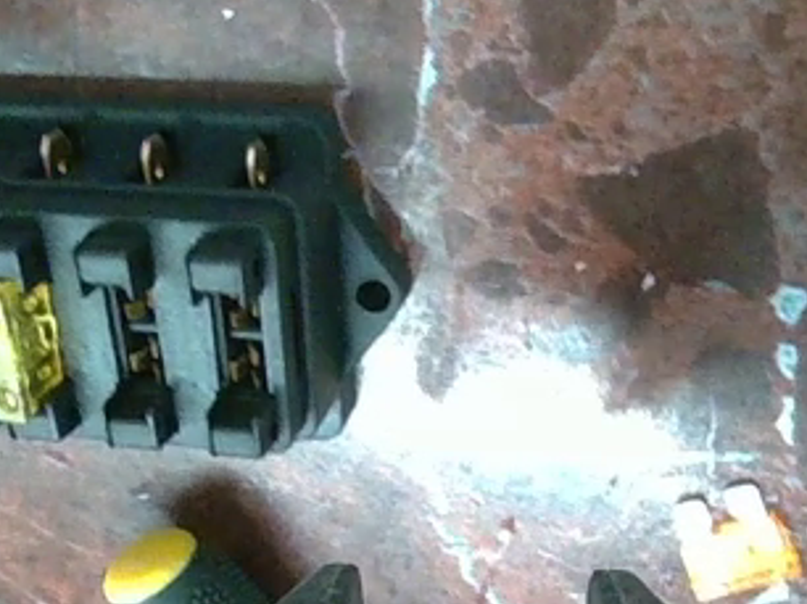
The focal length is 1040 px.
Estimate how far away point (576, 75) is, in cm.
14.2
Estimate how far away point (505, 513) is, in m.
0.18
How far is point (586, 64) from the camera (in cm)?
14.2
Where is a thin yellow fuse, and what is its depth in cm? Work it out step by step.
Pixel: (14, 320)
Endpoints: (6, 281), (34, 412)
Apparent size = √((34 - 6)² + (412 - 281)²) = 134 px
True size ≈ 1.8 cm
Distance = focal length × true size / apparent size = 1040 × 1.8 / 134 = 14.0 cm
